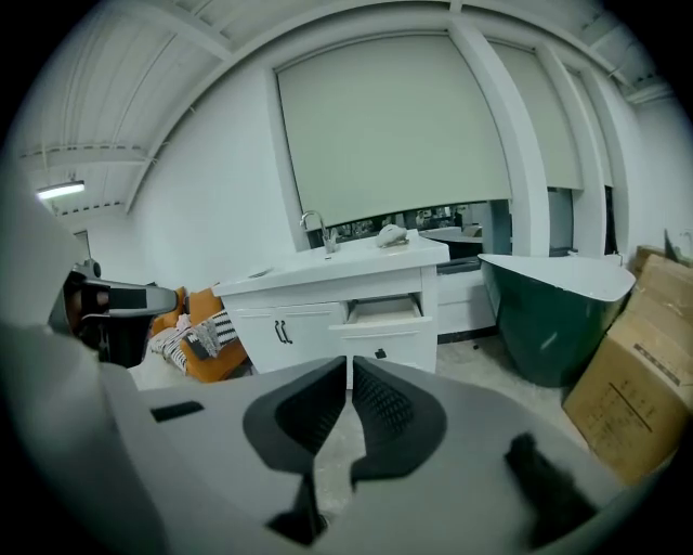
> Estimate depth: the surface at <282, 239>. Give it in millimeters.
1089
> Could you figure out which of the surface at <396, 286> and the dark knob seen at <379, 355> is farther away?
surface at <396, 286>
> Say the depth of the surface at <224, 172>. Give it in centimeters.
103.4
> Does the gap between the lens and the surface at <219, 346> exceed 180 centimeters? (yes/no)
No
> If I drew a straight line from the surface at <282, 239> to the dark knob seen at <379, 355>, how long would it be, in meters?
0.982
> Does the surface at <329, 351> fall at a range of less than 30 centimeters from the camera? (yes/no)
No
